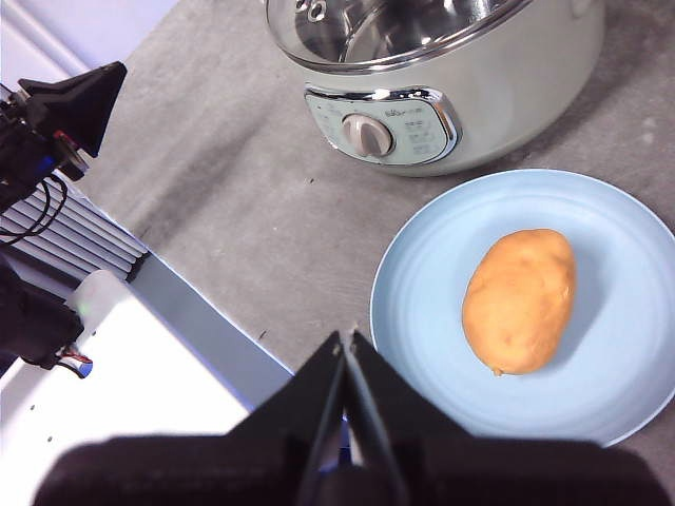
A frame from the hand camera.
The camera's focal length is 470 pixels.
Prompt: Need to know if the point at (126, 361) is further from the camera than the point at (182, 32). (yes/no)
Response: no

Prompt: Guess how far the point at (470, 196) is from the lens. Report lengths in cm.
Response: 36.7cm

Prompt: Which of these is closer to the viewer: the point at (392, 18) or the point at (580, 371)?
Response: the point at (580, 371)

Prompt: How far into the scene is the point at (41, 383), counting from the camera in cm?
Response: 48.6cm

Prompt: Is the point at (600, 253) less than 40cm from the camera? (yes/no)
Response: yes

